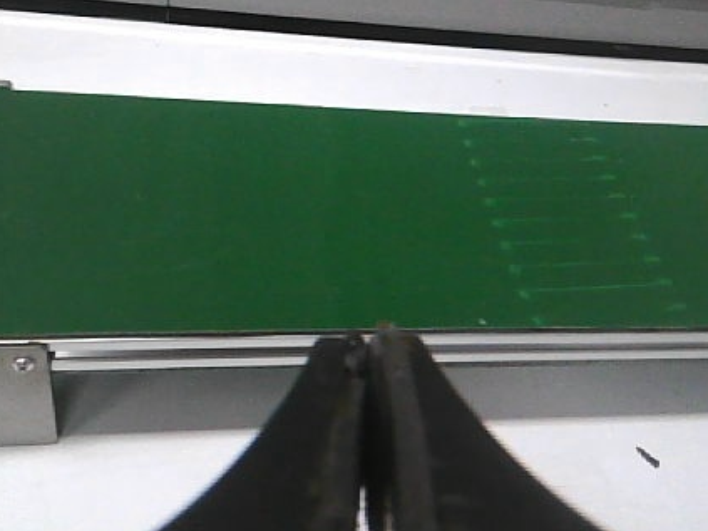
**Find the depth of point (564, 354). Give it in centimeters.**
That's 36.8 cm.

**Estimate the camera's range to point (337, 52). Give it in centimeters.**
Maybe 59.4 cm.

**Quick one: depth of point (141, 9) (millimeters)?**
576 mm from the camera.

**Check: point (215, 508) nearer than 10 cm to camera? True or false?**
true

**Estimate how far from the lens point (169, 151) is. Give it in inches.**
I'd say 15.5 in.

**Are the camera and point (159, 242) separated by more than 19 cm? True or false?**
true

